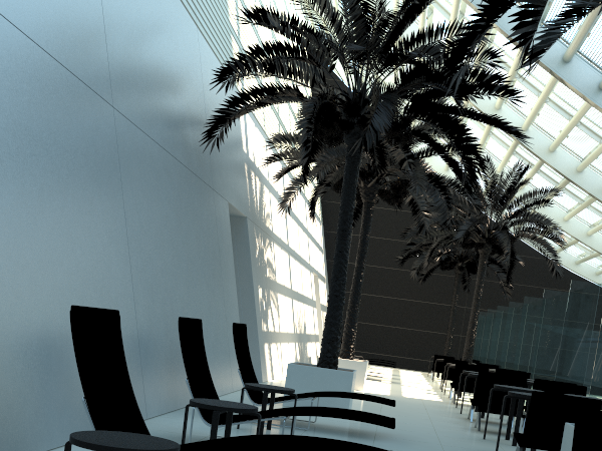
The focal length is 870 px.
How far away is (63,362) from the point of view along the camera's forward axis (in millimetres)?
7207

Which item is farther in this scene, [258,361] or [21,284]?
[258,361]

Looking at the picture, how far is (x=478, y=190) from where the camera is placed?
26017 millimetres

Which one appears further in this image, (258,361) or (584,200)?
(584,200)

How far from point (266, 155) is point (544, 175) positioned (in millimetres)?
10745

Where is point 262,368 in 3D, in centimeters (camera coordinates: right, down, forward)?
(-79, 284, 1755)

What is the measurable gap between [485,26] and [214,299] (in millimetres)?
6450

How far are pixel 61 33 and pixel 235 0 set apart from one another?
37.9 feet

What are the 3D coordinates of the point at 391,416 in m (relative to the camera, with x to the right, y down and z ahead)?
(1.43, 2.96, 13.50)

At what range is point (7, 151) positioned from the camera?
6.82 metres

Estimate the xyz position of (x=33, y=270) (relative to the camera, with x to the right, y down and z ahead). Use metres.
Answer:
(-2.06, 0.35, 6.92)

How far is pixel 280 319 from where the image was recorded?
21.2m

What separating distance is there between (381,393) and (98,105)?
11478 mm

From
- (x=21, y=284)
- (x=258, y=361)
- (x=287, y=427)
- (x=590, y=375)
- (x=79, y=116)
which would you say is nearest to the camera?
(x=21, y=284)

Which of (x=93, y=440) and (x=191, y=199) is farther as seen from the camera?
(x=191, y=199)

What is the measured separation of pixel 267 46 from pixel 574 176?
13.9 metres

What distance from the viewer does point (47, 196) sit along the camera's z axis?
7.47 meters

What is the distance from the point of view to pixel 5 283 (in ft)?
20.9

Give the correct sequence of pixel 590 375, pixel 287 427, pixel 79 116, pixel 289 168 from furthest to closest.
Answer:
pixel 289 168, pixel 590 375, pixel 287 427, pixel 79 116

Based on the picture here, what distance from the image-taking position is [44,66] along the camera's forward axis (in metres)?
7.88

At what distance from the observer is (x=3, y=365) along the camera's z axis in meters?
6.11

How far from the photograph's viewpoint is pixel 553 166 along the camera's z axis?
25360 millimetres

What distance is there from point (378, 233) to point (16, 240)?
32.1 metres
